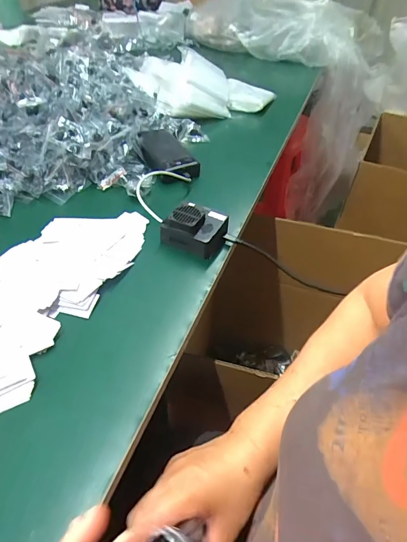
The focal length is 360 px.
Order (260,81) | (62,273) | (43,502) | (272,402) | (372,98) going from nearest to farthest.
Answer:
(43,502) < (272,402) < (62,273) < (260,81) < (372,98)

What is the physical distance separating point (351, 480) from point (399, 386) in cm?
5.1

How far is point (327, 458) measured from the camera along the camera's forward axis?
0.197 meters

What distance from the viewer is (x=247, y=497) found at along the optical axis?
0.321 m

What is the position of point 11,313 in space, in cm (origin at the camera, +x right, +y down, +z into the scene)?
(-21.6, 4.8, 40.9)

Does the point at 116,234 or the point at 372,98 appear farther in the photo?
the point at 372,98

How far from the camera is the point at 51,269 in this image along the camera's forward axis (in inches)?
17.93

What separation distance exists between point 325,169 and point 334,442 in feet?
4.950

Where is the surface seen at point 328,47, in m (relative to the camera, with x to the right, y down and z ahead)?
(0.403, -0.723, 1.170)

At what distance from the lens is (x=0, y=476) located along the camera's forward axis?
310 millimetres

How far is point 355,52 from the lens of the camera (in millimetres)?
1263

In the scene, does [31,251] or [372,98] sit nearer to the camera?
[31,251]

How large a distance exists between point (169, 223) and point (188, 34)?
113.7cm

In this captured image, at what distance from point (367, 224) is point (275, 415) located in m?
0.964

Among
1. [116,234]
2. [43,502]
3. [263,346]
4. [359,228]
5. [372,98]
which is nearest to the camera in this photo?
[43,502]

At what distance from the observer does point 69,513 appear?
28.6cm

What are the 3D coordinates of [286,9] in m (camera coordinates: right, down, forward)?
(0.279, -0.879, 1.214)

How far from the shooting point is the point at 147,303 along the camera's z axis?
447mm

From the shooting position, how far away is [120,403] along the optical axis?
1.175 ft

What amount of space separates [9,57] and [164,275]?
538mm

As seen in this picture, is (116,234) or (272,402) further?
(116,234)

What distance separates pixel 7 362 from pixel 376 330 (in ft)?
1.210

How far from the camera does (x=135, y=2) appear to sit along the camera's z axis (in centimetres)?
161.6
